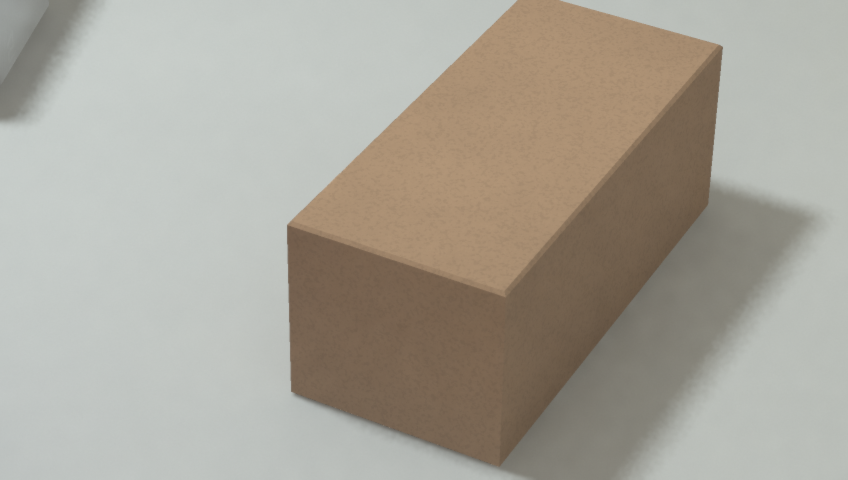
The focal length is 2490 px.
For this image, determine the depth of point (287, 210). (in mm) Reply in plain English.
Estimated at 631 mm.
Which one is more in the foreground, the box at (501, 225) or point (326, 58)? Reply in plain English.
That would be the box at (501, 225).
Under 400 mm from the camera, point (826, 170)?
No.
